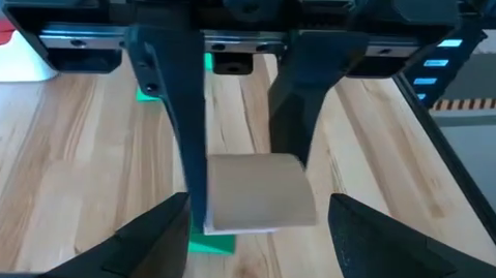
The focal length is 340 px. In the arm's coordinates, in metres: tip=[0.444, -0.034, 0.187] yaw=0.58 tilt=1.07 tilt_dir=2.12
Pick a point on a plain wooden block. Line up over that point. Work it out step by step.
Plain wooden block: at (261, 202)
Where the gripper would land: (262, 225)
Gap right in the picture ≈ 0.000 m
Gap up in the picture ≈ 0.009 m
Picture right, in the arm's axes = (cos(yaw), sin(yaw)) = (cos(0.58), sin(0.58)) = (0.836, 0.548)
Picture up, in the arm's axes = (-sin(yaw), cos(yaw)) = (-0.548, 0.836)
Move = gap right · picture right + gap up · picture up = 0.000 · (0.836, 0.548) + 0.009 · (-0.548, 0.836) = (-0.005, 0.008) m
Target = tip + move = (0.444, -0.034) + (-0.005, 0.008) = (0.439, -0.026) m
Distance to move = √((-0.005)² + 0.008²) = 0.009 m
Lined up to begin with (within 0.02 m)? 0.009 < 0.02, so yes
